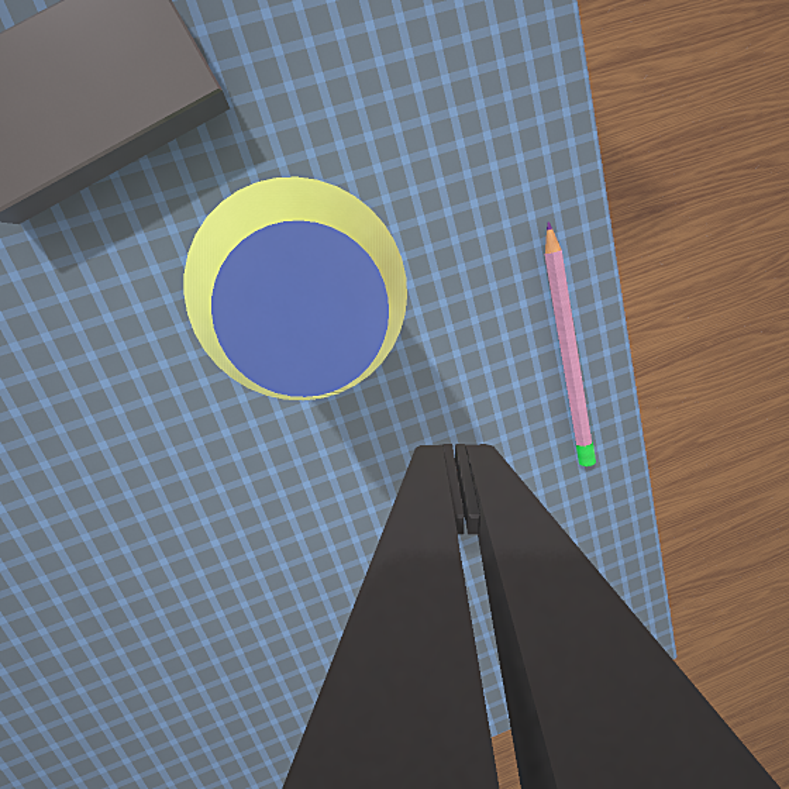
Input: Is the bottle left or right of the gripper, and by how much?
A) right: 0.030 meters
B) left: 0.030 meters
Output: B
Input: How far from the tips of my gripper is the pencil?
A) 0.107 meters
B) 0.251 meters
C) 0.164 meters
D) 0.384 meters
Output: C
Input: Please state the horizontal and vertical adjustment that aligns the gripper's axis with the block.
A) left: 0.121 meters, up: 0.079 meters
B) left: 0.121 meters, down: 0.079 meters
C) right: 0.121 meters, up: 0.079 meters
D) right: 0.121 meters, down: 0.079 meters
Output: A
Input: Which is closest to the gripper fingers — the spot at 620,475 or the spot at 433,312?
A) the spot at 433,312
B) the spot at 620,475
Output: A
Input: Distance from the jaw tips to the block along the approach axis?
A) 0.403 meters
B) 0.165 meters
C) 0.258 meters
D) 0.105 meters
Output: D
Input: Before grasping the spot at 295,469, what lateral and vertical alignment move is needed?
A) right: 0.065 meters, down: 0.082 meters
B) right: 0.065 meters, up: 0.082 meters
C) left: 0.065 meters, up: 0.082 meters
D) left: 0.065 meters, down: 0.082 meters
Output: D
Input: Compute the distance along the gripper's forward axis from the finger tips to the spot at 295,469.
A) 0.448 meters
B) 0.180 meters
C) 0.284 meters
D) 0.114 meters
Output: D
